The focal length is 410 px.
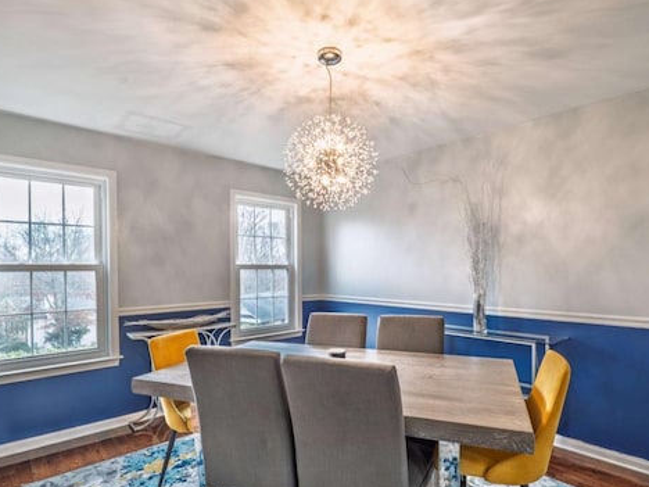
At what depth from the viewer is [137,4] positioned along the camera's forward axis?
5.55ft

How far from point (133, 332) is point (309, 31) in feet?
9.10

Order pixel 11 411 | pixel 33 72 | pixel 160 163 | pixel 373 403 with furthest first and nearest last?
pixel 160 163 → pixel 11 411 → pixel 33 72 → pixel 373 403

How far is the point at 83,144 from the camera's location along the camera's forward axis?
10.6ft

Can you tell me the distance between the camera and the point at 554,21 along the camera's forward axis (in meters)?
1.78

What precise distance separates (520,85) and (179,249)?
3.01 metres

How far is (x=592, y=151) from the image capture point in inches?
109

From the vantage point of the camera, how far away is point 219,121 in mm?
3070

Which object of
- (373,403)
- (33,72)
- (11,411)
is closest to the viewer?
(373,403)

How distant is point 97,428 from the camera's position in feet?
10.5

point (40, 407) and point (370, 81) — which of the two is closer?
point (370, 81)

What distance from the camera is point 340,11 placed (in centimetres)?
175

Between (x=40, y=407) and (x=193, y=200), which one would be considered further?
(x=193, y=200)

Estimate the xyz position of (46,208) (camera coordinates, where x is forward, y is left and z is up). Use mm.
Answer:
(3111, 2084, 260)

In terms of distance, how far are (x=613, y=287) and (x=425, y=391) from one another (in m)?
1.76

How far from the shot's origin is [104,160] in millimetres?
3326

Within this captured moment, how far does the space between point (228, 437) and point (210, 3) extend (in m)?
1.81

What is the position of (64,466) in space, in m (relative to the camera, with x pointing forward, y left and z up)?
(2.72, 1.71, -1.47)

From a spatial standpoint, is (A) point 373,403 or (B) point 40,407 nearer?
(A) point 373,403

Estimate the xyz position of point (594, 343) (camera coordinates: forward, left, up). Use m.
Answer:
(2.73, -1.85, -0.69)

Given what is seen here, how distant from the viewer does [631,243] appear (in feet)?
8.47

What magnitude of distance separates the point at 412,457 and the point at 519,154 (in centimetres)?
244

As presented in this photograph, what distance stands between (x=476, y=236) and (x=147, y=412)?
3.14 m
